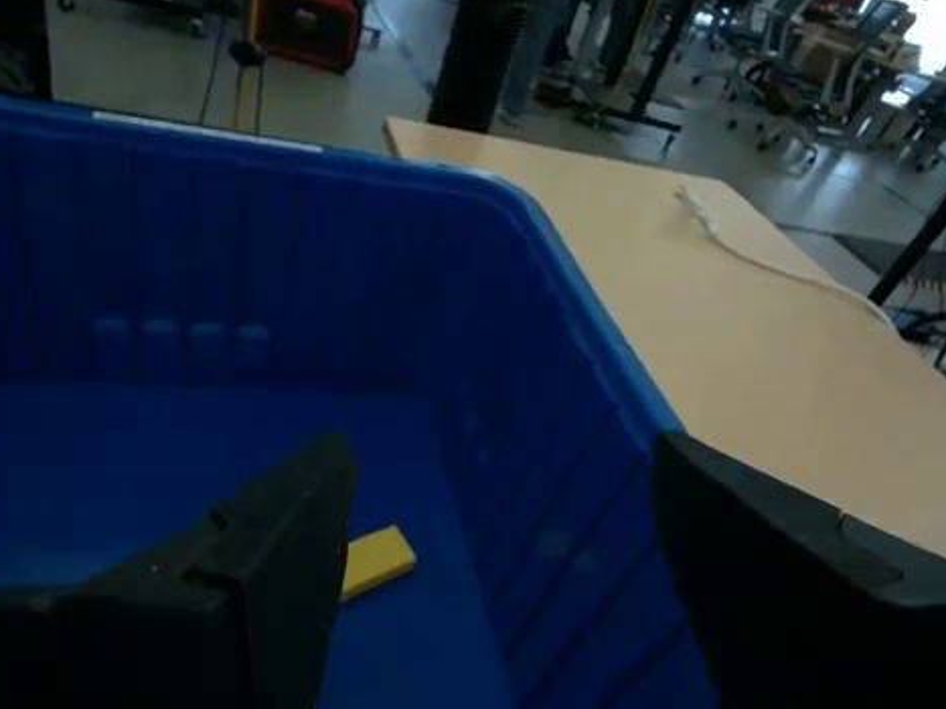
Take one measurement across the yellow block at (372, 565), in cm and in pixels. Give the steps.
True span ~ 3.2 cm
Opposite edges: (360, 538), (381, 584)
Apparent span = sqrt((381 - 360)**2 + (584 - 538)**2) = 51 px
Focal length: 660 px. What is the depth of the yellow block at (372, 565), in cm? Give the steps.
Depth = focal length * true span / apparent span = 660 * 3.2 / 51 = 41.4 cm
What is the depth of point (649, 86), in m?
3.894
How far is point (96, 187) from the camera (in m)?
0.392
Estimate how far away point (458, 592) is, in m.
0.430
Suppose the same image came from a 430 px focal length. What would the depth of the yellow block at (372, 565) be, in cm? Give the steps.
Depth = focal length * true span / apparent span = 430 * 3.2 / 51 = 27.0 cm
